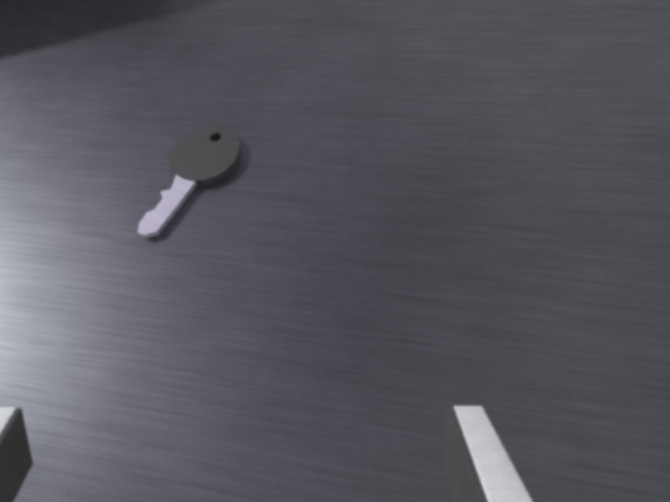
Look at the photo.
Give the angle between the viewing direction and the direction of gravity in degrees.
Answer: 34
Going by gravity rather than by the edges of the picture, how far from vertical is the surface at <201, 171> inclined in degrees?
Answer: 90
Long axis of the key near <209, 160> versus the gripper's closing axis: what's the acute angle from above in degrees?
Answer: 76
